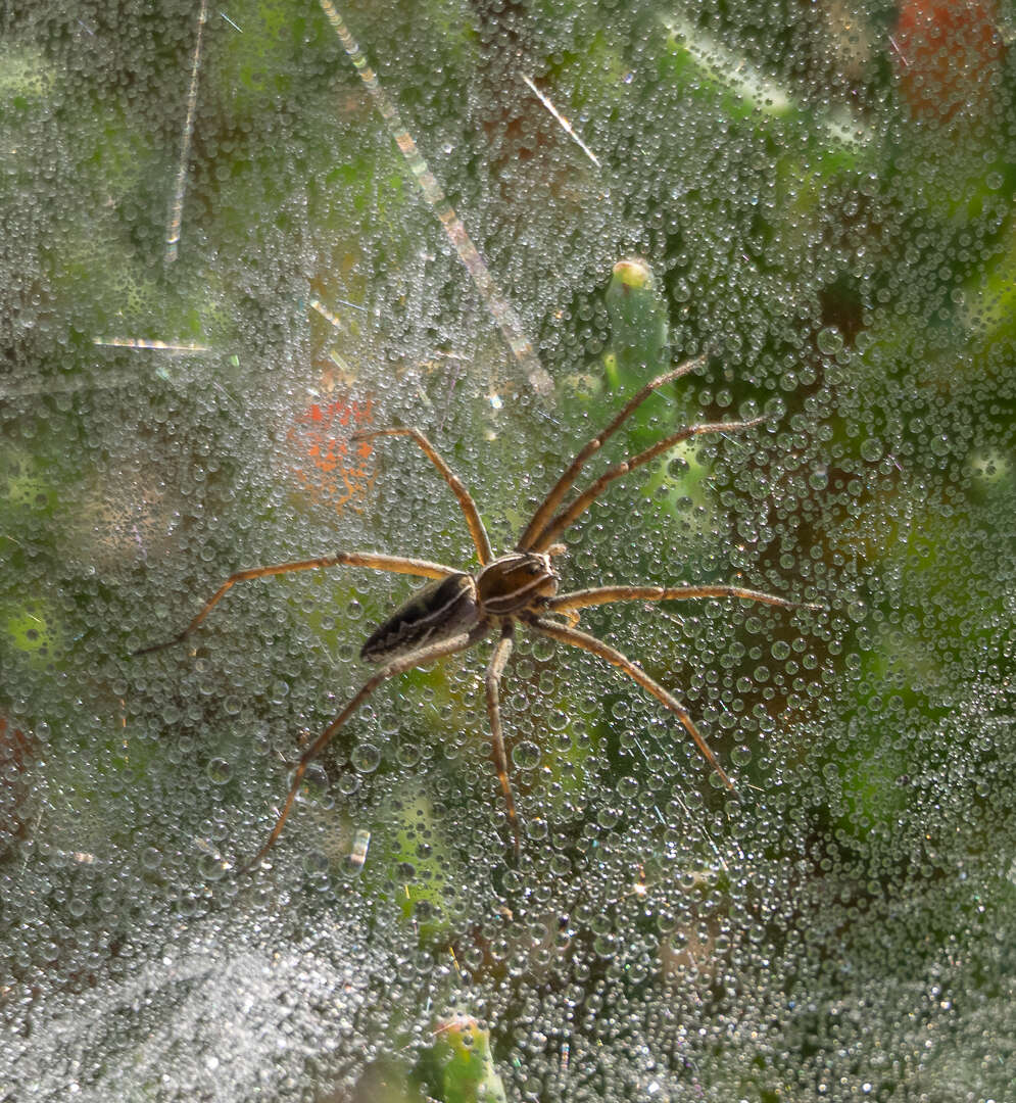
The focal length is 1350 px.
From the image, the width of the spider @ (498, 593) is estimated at 2.6 centimeters.
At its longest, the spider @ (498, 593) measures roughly 4.0 centimeters.
